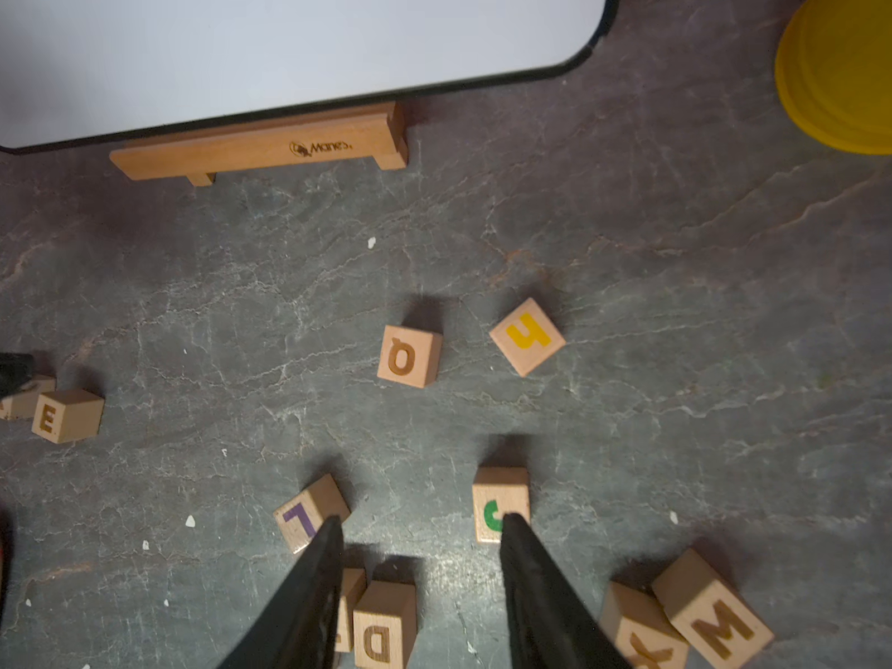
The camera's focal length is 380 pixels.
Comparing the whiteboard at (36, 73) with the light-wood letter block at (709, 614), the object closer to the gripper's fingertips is the light-wood letter block.
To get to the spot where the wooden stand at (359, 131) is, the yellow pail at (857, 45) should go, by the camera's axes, 214 mm left, 13 mm down and 42 mm forward.
